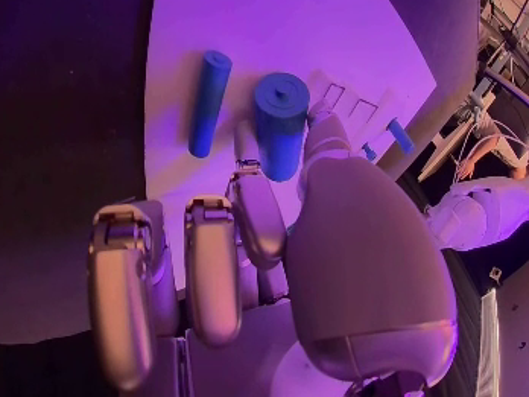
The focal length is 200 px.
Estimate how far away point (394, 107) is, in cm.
25.2
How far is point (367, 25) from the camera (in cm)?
13.4
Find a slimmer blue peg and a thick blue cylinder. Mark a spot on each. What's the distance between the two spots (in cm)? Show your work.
Slimmer blue peg: pixel (209, 101), depth ≈ 10.1 cm
Thick blue cylinder: pixel (281, 123), depth ≈ 11.7 cm
Difference in the image plane ≈ 3.9 cm
Depth difference = 11.7 - 10.1 = 1.6 cm
Distance = √(difference in the image plane² + depth difference²) = √(3.9² + 1.6²) = 4.2 cm
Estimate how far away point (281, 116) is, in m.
0.11
